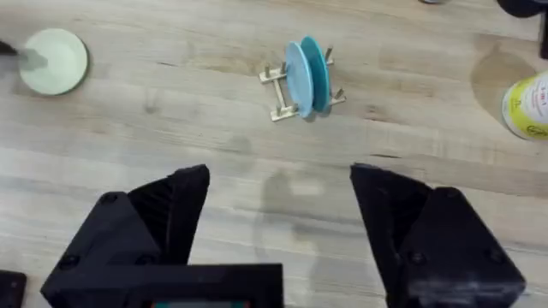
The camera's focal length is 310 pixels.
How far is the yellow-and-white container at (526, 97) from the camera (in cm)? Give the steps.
True size ≈ 9.5 cm
Edge pixels: (525, 79), (525, 138)
Size in pixels = 138 − 79 = 59 px
Depth = focal length × true size ÷ size in pixels = 310 × 9.5 ÷ 59 = 49.9 cm
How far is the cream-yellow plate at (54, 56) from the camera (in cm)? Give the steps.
True size ≈ 11.7 cm
Edge pixels: (20, 62), (87, 62)
Size in pixels = 87 − 20 = 67 px
Depth = focal length × true size ÷ size in pixels = 310 × 11.7 ÷ 67 = 54.1 cm
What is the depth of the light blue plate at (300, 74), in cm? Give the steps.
True size ≈ 10.7 cm
Edge pixels: (294, 42), (304, 116)
Size in pixels = √((304 − 294)² + (116 − 42)²) = 75 px
Depth = focal length × true size ÷ size in pixels = 310 × 10.7 ÷ 75 = 44.2 cm
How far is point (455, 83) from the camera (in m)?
0.54
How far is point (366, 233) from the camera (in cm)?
51.5
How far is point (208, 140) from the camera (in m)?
0.53
